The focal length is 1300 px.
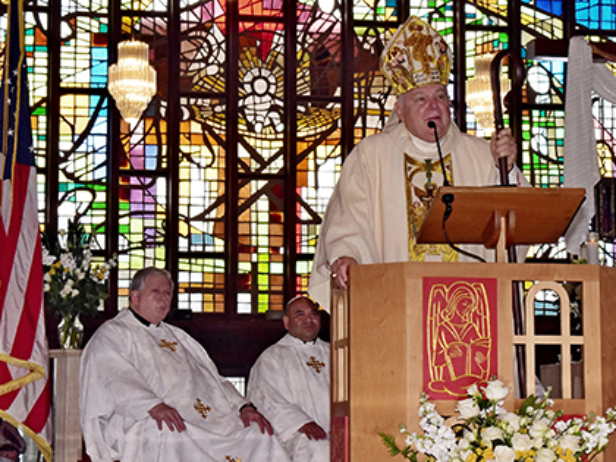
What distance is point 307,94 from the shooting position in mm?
11319

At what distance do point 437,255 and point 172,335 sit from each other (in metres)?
3.27

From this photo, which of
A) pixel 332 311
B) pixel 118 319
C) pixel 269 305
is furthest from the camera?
pixel 269 305

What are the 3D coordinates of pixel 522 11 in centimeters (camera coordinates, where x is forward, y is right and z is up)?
(1169, 194, 199)

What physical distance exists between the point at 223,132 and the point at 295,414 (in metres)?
3.68

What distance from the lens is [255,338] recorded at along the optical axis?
10754 mm

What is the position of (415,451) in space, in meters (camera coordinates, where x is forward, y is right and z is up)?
(3.95, 0.33, -0.67)

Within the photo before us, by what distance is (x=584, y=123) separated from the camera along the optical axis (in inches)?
339

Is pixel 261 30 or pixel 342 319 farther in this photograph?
pixel 261 30

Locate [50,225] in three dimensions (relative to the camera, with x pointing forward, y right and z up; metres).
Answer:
(10.69, -2.10, 0.05)

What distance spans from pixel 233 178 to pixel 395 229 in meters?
5.78

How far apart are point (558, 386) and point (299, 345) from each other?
6.79 ft

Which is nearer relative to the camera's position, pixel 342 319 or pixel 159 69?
pixel 342 319

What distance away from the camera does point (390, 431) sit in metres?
4.02

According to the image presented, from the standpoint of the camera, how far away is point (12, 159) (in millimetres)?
7772

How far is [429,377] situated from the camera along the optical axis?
4.02 meters

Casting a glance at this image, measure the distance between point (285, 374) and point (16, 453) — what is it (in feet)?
6.62

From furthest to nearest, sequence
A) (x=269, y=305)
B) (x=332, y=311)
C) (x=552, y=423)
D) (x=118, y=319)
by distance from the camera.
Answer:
(x=269, y=305) > (x=118, y=319) > (x=332, y=311) > (x=552, y=423)

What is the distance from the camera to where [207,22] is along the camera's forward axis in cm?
1133

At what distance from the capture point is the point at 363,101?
11334 millimetres

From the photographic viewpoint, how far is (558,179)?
450 inches

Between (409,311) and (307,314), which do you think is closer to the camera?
(409,311)

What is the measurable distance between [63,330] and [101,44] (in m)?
3.30
